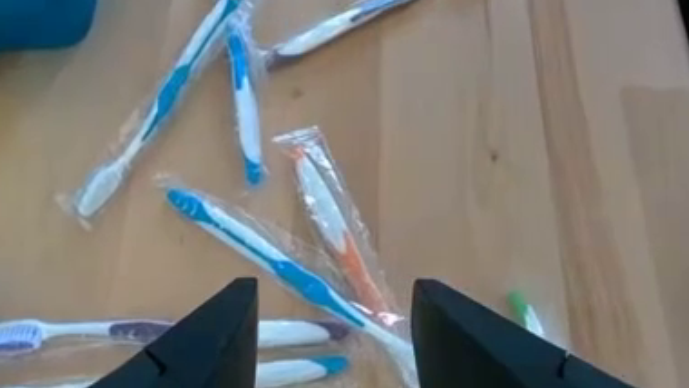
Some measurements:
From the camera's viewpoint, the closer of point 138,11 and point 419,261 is point 419,261.
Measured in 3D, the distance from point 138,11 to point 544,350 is 37.9cm.
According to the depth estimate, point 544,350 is 7.9cm from the camera.
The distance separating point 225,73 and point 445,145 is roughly 14.1cm.
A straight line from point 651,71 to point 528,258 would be 15.2cm long.
